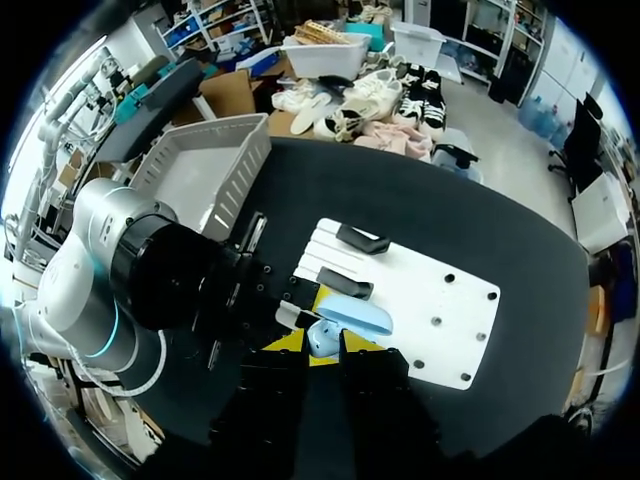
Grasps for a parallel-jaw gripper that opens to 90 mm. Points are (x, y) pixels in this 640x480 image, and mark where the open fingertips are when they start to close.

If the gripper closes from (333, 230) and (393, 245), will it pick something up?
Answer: Yes

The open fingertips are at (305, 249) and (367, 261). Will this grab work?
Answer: No

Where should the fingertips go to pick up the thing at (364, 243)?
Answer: [[355, 258], [367, 230]]

